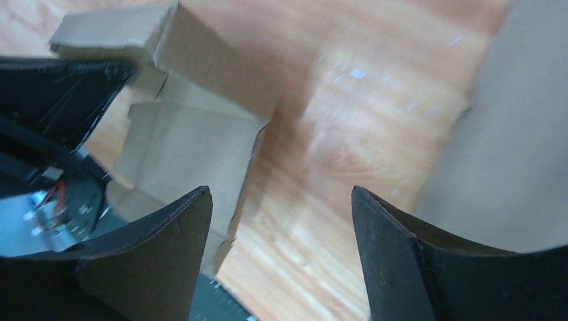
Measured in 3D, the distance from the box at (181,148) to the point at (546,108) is 22.8 cm.
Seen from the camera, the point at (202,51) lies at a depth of 13.0 cm.
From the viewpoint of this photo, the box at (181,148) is 22.6 cm away.
